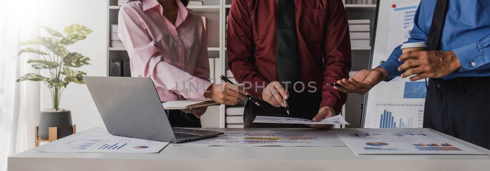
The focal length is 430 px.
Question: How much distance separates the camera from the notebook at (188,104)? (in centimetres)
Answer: roughly 125.6 cm

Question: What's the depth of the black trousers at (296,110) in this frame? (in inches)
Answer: roughly 75.6 in

